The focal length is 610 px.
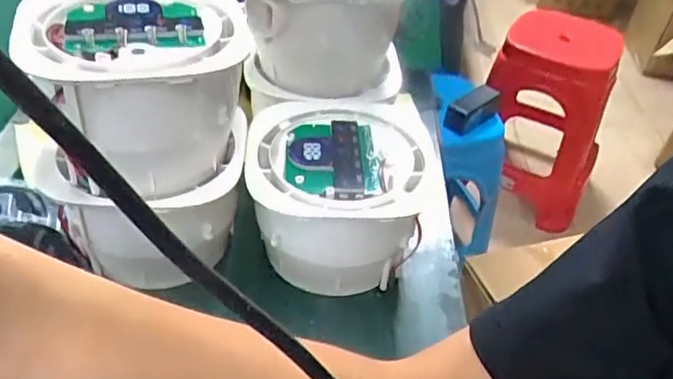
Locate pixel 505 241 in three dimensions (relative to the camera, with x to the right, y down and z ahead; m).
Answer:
(0.474, 0.145, 1.715)

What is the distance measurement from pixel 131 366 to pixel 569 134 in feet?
5.107

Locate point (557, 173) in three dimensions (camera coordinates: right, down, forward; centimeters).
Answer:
(59.3, -4.2, 163.9)

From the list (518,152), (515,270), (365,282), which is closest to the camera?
(365,282)

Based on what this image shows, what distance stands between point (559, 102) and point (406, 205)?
1.245 metres

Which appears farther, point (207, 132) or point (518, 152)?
point (518, 152)

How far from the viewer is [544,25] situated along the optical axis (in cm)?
161.2

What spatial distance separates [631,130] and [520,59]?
733 millimetres

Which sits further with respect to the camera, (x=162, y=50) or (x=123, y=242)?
(x=123, y=242)

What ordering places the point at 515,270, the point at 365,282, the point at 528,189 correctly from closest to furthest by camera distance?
1. the point at 365,282
2. the point at 515,270
3. the point at 528,189

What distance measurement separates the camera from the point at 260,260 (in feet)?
1.606

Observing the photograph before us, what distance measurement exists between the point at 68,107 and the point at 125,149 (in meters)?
0.043

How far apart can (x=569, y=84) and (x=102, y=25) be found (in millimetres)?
1365

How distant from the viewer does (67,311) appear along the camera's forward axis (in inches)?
8.13

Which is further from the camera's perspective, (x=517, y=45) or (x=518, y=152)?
(x=518, y=152)

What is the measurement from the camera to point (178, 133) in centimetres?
38.0

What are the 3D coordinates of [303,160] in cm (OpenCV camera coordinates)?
(-2.4, -2.1, 44.3)

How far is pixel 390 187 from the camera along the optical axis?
1.437 feet

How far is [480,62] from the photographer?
8.738ft

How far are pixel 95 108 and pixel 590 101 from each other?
144.9 cm

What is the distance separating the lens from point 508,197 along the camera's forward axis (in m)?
1.671

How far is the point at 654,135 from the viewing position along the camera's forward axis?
210.1 cm

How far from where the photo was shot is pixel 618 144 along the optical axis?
6.623 feet
